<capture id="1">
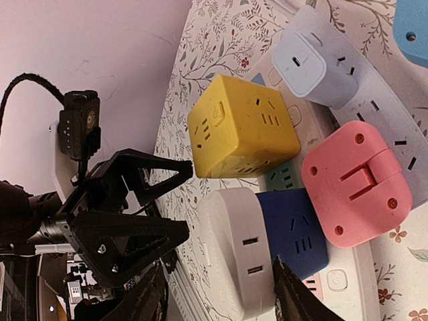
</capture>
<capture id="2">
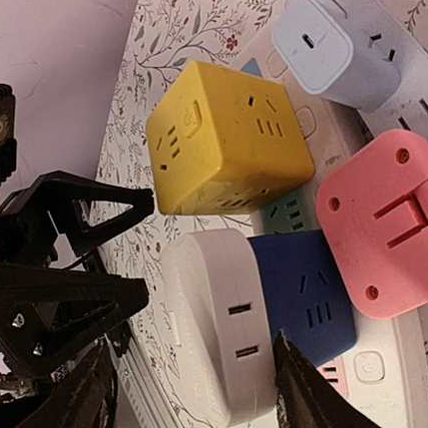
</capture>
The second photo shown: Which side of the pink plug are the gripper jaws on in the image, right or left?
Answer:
left
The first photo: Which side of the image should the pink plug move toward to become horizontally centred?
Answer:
left
